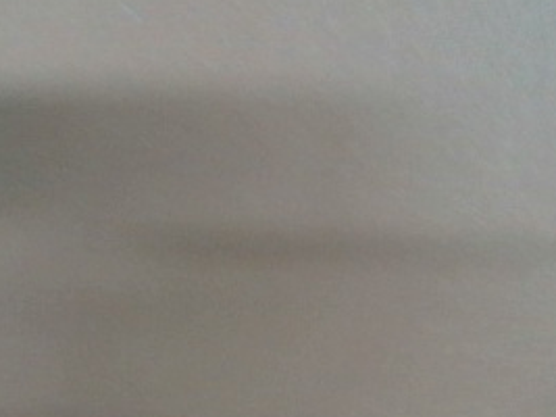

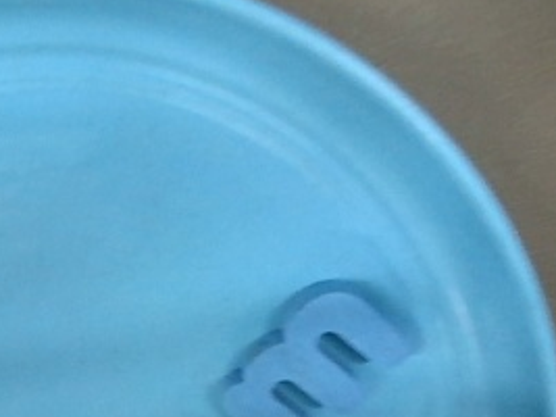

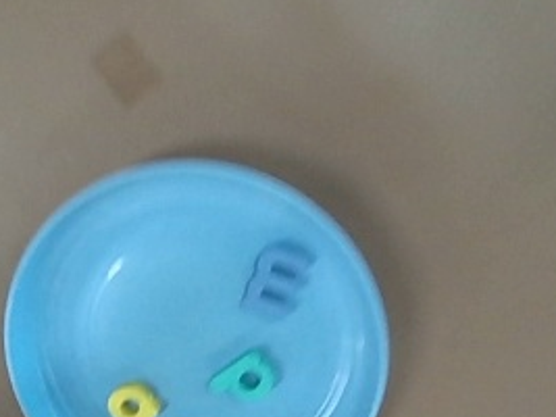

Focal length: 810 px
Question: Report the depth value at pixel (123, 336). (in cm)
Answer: 42.7 cm.

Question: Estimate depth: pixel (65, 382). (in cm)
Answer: 42.8 cm.

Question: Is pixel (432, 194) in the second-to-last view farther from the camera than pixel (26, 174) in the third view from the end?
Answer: Nope.

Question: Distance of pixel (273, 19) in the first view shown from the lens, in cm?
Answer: 19.7 cm.

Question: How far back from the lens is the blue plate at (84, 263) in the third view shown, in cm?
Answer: 41.7 cm.

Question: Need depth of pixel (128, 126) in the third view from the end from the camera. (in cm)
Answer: 20.4 cm.

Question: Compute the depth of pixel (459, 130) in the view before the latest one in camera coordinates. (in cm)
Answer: 16.8 cm.

